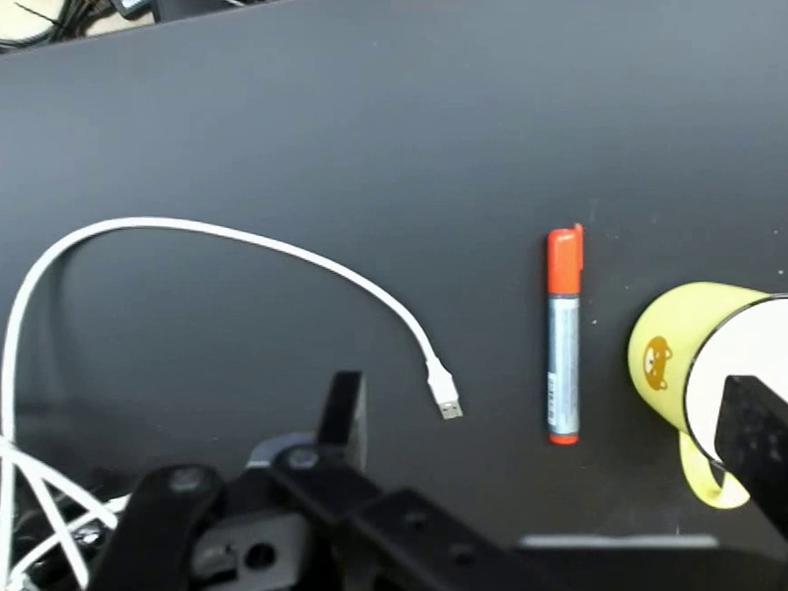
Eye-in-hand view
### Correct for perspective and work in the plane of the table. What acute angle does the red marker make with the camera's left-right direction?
Around 88°

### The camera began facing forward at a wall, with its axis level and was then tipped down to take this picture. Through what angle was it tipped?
Around 79°

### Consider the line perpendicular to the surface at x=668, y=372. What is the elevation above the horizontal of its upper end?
Around 4°

